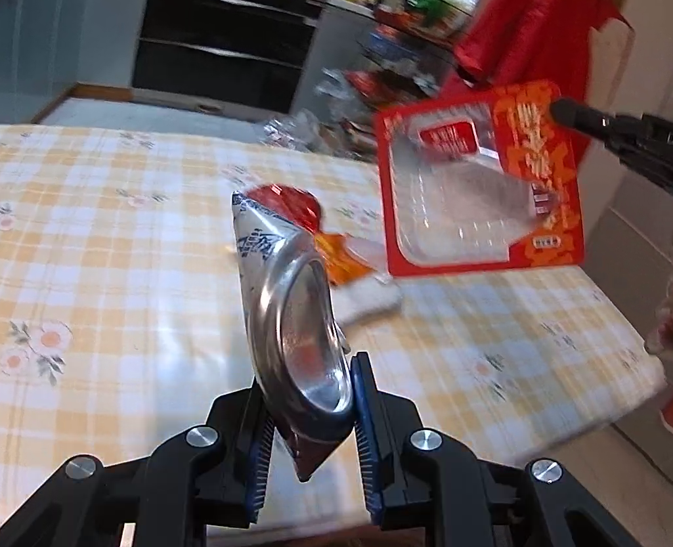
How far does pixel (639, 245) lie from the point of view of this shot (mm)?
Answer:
968
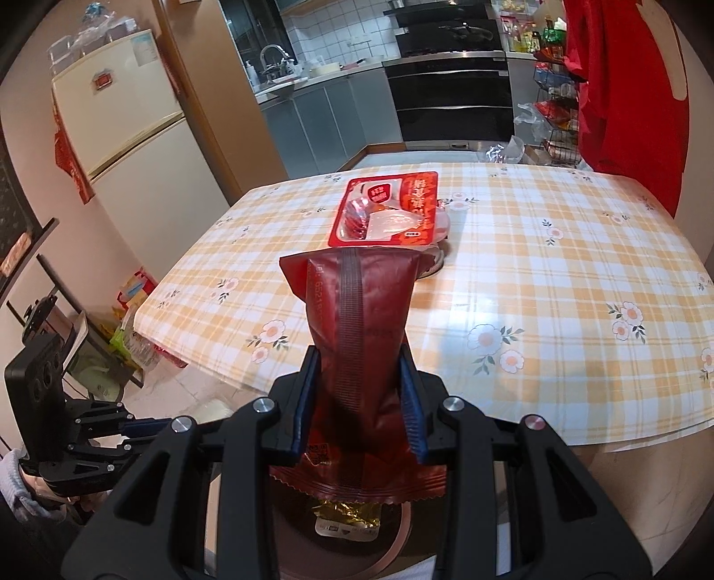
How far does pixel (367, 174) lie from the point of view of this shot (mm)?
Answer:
652
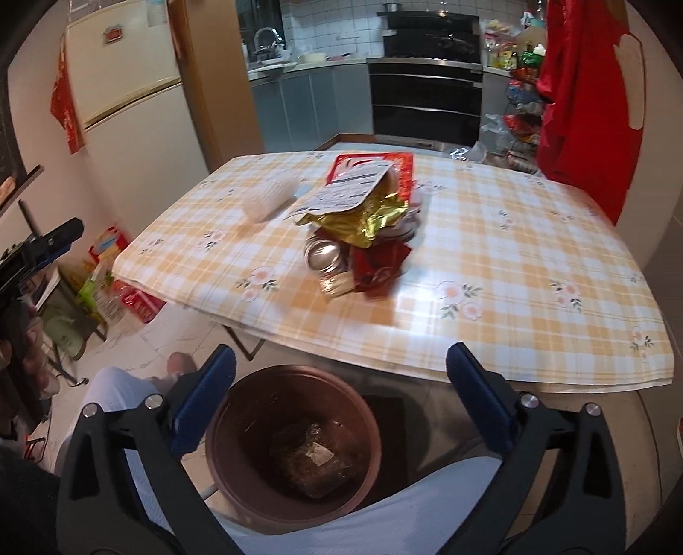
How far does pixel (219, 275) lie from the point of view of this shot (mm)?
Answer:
393
